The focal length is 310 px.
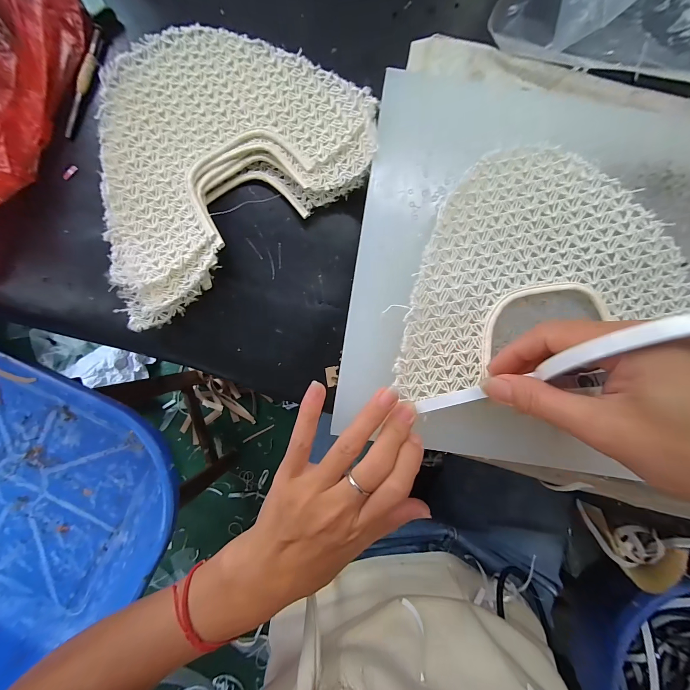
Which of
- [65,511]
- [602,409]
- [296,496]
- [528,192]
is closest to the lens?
[602,409]

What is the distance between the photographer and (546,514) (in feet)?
1.16

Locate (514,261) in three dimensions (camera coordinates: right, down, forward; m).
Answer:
(0.116, -0.058, 0.211)

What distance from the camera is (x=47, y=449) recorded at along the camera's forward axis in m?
0.49

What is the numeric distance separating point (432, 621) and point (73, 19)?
1.858ft

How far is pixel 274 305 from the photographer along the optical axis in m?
0.25

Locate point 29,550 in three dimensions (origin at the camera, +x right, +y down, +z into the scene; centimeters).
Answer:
(-51.1, 33.2, 49.7)

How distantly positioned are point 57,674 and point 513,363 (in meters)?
0.34

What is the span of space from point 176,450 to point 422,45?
1.04m

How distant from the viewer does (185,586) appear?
19.7 cm

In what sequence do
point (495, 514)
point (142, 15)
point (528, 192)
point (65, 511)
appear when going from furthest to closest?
point (65, 511)
point (495, 514)
point (142, 15)
point (528, 192)

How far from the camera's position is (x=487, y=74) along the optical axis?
9.26 inches

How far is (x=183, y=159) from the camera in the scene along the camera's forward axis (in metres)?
0.24

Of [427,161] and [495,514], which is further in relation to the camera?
[495,514]

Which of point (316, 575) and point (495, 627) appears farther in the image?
point (495, 627)

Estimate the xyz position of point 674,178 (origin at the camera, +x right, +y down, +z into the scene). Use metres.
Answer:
(0.234, -0.118, 0.218)

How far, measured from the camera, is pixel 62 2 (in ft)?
0.81

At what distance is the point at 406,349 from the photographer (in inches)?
7.94

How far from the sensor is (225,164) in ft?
0.80

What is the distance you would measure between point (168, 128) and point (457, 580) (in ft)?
1.54

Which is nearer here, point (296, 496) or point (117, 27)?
point (296, 496)

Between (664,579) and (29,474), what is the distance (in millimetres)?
833

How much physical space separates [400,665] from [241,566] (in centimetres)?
13.4
